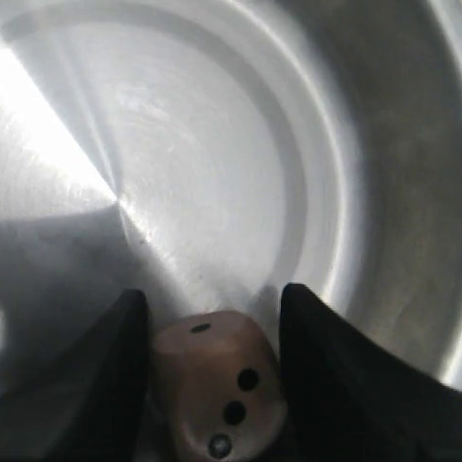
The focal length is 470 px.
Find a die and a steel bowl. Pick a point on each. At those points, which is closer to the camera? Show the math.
Die: at (219, 386), depth ≈ 10.5 cm
Steel bowl: at (369, 192), depth ≈ 14.1 cm
Comparison: 10.5 < 14.1
Closer: die
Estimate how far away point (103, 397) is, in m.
0.074
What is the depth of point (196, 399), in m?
0.104
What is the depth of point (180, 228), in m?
0.140
